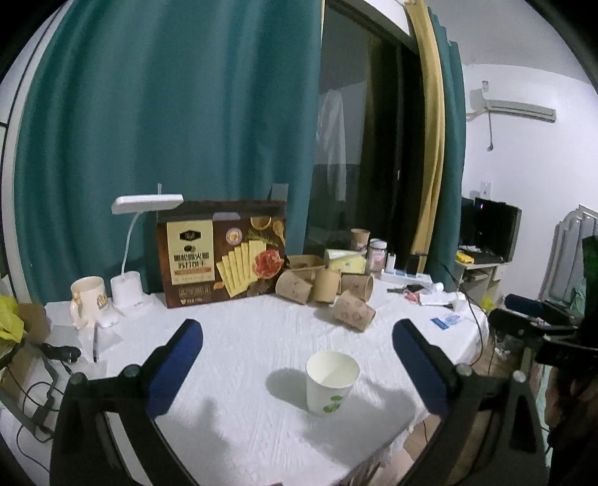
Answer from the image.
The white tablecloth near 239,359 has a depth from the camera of 373 millimetres.
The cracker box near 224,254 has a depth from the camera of 535 millimetres.
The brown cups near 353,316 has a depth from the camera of 467 millimetres.
